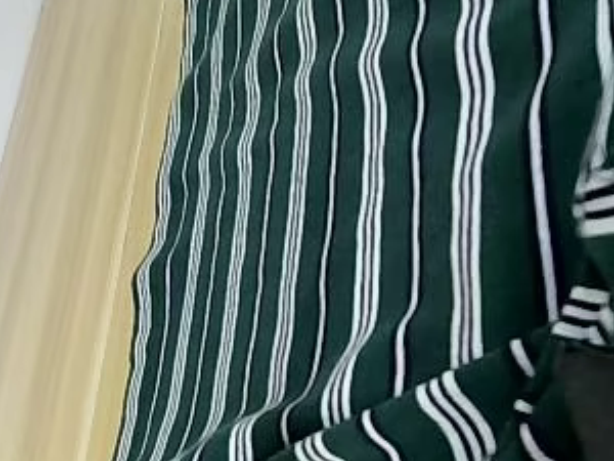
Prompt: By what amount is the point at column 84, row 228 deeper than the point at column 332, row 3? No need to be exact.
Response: 158 millimeters

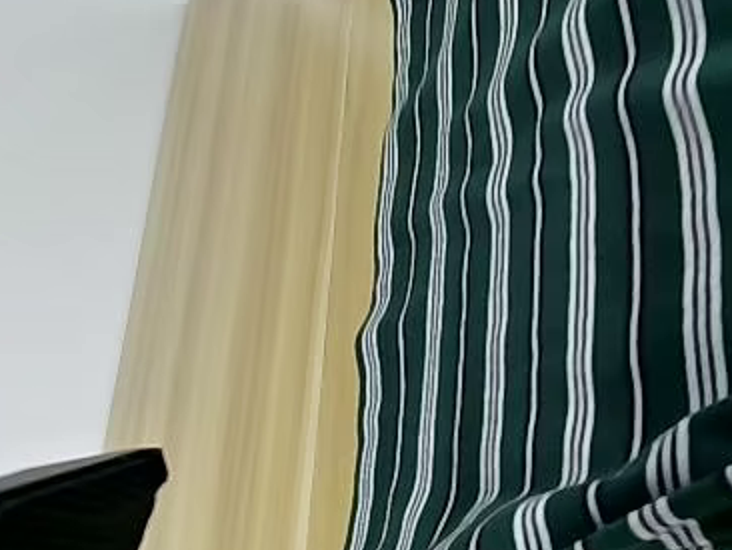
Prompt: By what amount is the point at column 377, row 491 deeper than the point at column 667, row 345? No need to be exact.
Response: 87 millimeters

